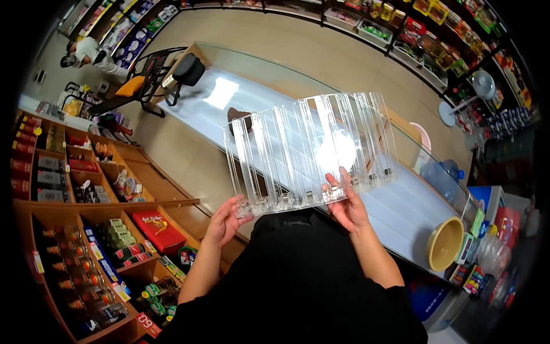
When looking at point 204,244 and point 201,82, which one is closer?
point 204,244

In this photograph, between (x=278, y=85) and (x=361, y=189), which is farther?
(x=278, y=85)

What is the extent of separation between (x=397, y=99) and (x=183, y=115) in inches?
82.04

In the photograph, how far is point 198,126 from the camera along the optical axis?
792 millimetres

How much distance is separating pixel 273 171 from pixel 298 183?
3.01 inches

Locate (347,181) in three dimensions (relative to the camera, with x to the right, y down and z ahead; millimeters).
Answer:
(192, 25, 442)

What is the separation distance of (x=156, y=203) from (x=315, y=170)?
1.21 metres

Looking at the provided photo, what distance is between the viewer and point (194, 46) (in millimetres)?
805

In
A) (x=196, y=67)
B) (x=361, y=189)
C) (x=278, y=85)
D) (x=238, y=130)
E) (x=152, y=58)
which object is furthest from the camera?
(x=152, y=58)

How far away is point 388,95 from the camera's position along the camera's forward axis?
154.8cm

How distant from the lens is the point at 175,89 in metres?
0.73

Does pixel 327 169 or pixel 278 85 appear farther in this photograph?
pixel 278 85

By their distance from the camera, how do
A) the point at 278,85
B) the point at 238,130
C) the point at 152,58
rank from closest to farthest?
the point at 238,130 → the point at 278,85 → the point at 152,58

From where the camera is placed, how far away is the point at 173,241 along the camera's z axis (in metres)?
0.91

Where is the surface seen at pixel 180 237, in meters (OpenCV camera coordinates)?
(-0.627, 0.429, 0.981)

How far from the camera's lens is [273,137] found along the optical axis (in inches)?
18.35

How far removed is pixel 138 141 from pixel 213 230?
2395 millimetres

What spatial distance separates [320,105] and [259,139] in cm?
19.1

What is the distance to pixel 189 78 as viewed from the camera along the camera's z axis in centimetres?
66.8

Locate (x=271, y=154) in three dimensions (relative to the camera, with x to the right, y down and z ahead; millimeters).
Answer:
(-10, -48, 472)

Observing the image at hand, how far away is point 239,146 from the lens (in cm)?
49.3

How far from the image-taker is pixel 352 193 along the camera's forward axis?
1.311 feet

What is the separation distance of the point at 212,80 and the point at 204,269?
1014 millimetres
